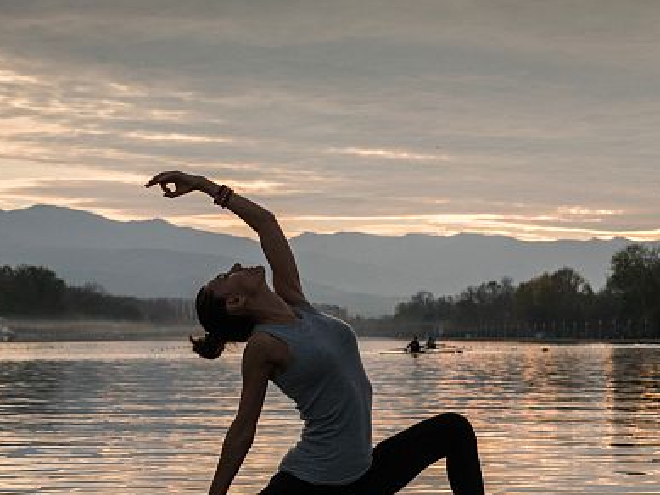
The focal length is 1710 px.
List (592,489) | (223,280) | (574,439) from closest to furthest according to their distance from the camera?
(223,280), (592,489), (574,439)

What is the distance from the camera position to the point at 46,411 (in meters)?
47.6

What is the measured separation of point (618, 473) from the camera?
26.8 meters

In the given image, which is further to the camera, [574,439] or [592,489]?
[574,439]

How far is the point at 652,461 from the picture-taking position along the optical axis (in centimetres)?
2916

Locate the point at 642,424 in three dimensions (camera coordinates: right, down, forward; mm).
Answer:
(7396, 4203, 40335)

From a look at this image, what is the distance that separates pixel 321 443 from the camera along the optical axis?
9.36 meters

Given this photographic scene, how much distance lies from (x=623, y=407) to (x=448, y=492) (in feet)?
85.6

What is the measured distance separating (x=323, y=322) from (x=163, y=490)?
51.8 feet

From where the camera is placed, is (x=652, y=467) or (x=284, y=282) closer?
(x=284, y=282)

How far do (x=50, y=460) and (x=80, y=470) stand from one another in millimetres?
2123

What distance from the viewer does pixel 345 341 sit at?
30.1ft

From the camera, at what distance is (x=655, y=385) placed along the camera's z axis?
66762 mm

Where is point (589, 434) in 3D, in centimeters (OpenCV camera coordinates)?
(557, 403, 3657)

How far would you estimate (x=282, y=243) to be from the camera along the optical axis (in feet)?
30.8

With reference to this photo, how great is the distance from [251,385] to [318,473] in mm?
717

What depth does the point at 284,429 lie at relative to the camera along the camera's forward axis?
131 ft

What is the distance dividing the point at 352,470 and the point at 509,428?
3058 centimetres

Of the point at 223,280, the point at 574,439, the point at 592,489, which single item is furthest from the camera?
the point at 574,439

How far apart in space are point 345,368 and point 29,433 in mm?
29114

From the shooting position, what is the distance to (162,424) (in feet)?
137

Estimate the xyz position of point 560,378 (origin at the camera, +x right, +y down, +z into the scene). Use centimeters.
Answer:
(1054, 601, 7784)
